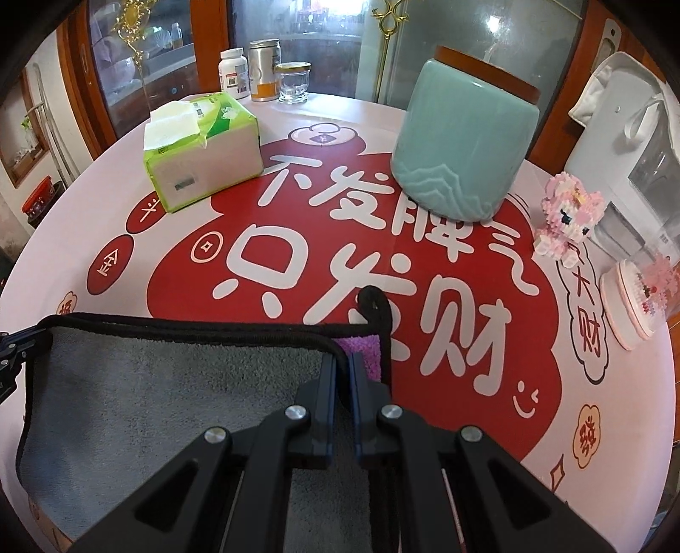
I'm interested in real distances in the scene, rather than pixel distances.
(1) Please estimate how far the spot at pixel (242, 87) lies from the spot at pixel (398, 103). Roughly is fine.
Solution: 28cm or so.
(2) Please estimate how far the spot at pixel (245, 444) lies from the spot at pixel (384, 211). Roughly is fine.
Solution: 19cm or so.
(3) Please estimate how far the spot at pixel (529, 274) lies from the spot at pixel (533, 331). Roughly is fine.
Solution: 6cm or so.
(4) Guess how far the spot at pixel (242, 87) is from the lens. Roughly is fine.
Solution: About 33cm from the camera.
